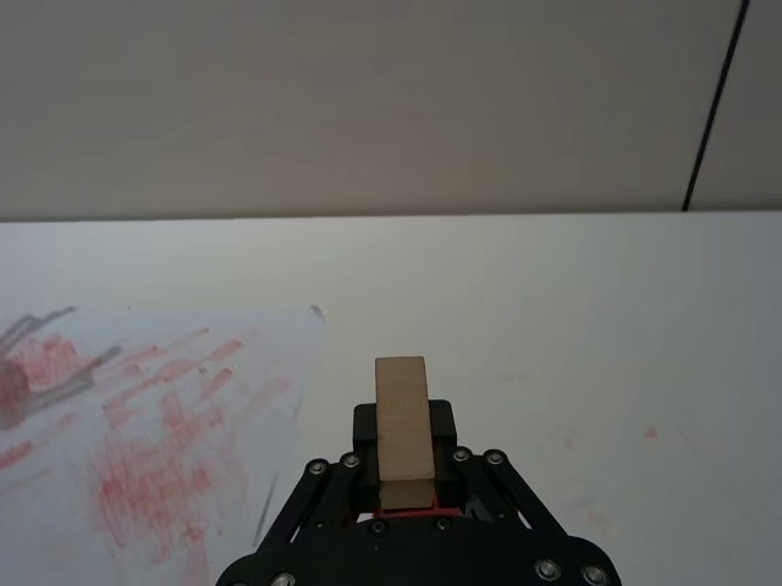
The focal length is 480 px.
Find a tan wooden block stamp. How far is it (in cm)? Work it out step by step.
Position in the image: (402, 427)
Edge pixels: (399, 356), (409, 507)
Size in pixels = sqrt((409 - 399)^2 + (507 - 356)^2) = 151 px
Real size ≈ 4.7 cm
Depth = focal length * real size / size in pixels = 480 * 4.7 / 151 = 14.9 cm
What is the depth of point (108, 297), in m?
0.416
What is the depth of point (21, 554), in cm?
25.0
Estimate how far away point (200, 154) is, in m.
0.462
